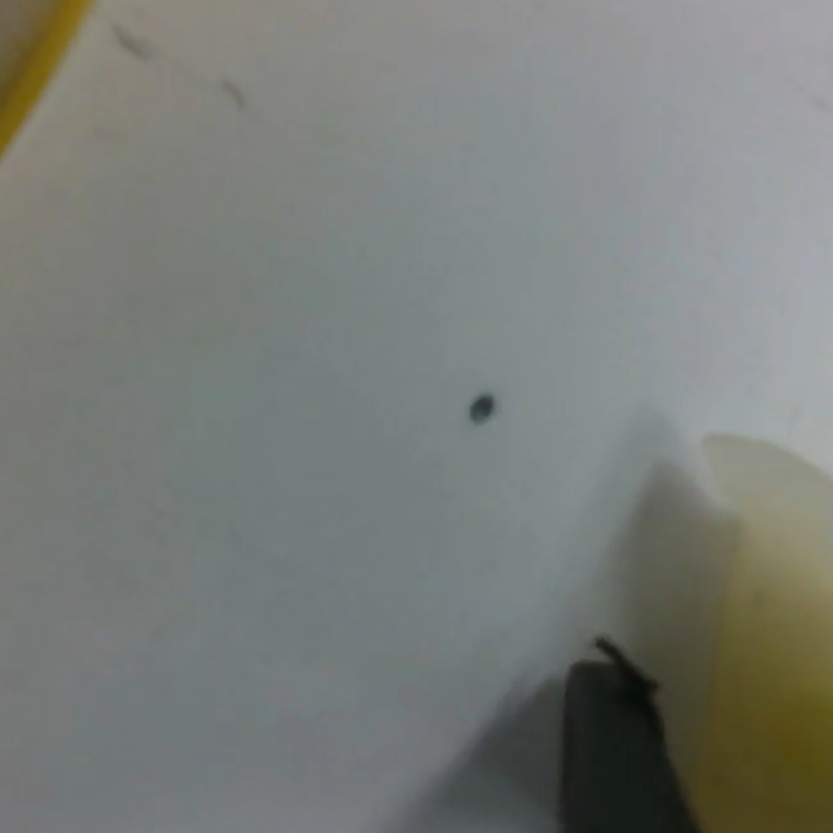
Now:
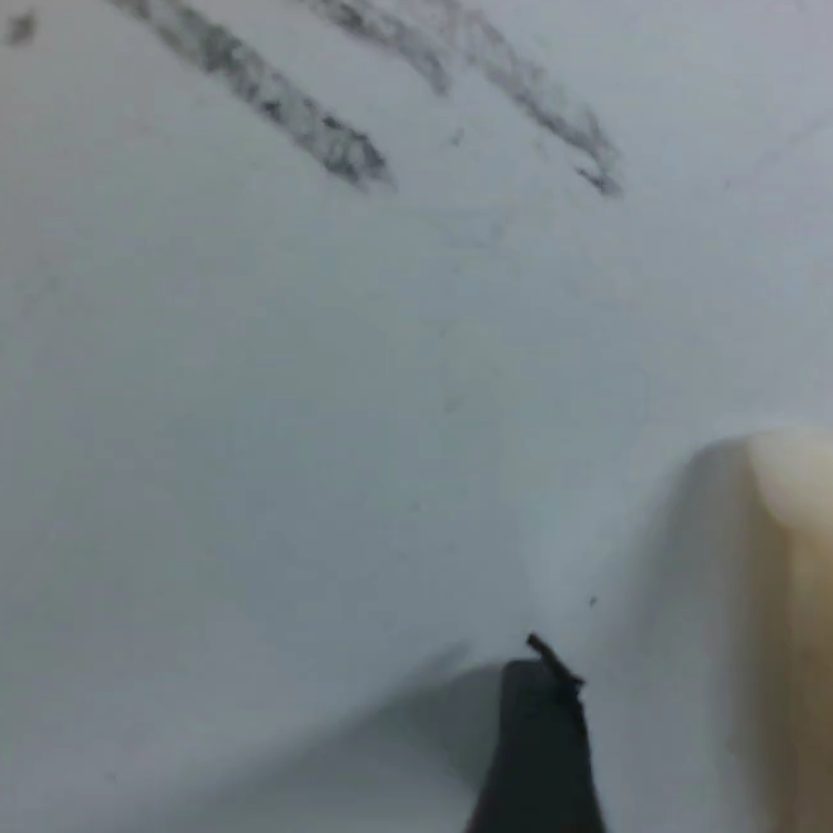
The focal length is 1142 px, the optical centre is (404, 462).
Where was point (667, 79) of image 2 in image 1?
out of view
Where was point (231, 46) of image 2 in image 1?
out of view
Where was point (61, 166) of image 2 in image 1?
out of view
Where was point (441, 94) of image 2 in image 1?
out of view
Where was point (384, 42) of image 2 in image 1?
out of view
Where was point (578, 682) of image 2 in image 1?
on the gripper
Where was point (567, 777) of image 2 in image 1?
on the gripper
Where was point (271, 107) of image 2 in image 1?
out of view
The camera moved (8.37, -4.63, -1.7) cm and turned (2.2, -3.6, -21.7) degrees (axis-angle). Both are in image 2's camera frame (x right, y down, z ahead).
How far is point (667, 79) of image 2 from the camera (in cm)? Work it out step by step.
In image 1: out of view, so can't triangulate
Estimated depth ≈ 10.7 cm
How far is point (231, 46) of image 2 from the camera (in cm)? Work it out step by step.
In image 1: out of view, so can't triangulate
Estimated depth ≈ 10.3 cm
